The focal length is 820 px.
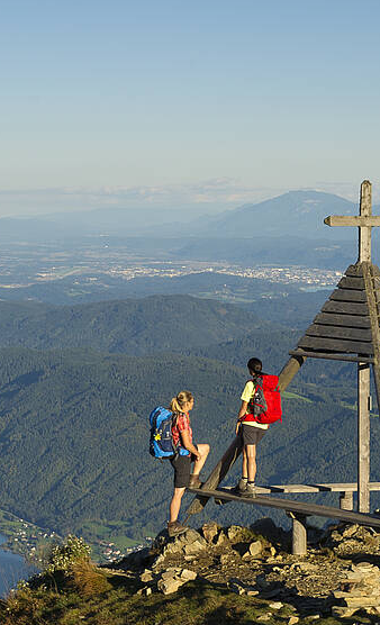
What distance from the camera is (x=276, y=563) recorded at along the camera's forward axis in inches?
655

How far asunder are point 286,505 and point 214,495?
188 cm

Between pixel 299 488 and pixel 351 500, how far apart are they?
1.84 metres

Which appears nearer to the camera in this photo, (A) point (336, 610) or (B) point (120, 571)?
(A) point (336, 610)

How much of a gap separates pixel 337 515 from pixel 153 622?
4.19m

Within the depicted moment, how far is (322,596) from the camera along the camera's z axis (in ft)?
46.8

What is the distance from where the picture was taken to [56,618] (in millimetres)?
14812

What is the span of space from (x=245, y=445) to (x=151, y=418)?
78.6 inches

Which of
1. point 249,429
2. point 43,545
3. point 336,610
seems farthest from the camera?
point 43,545

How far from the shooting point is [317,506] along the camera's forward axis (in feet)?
52.8

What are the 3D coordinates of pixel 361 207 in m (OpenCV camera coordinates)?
(3.68, -2.24, 17.88)

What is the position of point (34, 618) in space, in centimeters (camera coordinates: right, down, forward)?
(-290, 572, 1499)

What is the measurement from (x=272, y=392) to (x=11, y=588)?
24.6ft

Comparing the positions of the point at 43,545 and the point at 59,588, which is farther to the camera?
the point at 43,545

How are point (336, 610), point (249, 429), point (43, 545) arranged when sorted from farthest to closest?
point (43, 545) → point (249, 429) → point (336, 610)

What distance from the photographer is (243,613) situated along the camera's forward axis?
1344 centimetres

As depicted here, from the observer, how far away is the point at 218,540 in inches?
716

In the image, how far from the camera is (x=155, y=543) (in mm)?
19018

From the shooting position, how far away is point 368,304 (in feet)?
55.1

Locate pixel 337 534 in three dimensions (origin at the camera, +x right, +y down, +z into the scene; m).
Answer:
(3.31, 4.97, 18.23)

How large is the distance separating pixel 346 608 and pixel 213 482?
546 centimetres

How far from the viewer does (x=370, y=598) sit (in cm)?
1335
